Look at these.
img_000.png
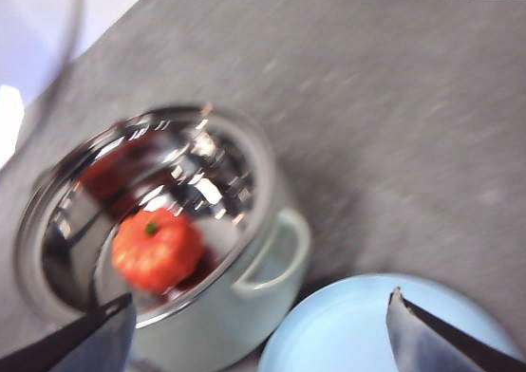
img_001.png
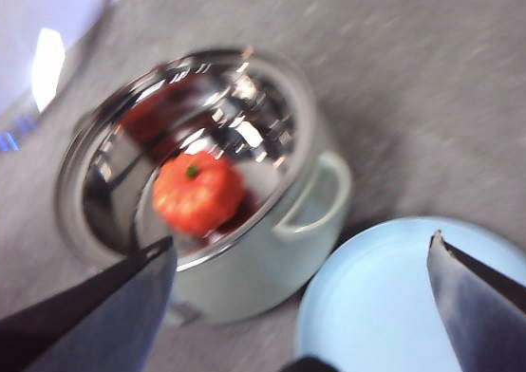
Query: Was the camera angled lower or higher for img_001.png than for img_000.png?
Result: Lower
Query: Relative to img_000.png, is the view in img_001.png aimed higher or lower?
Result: Lower
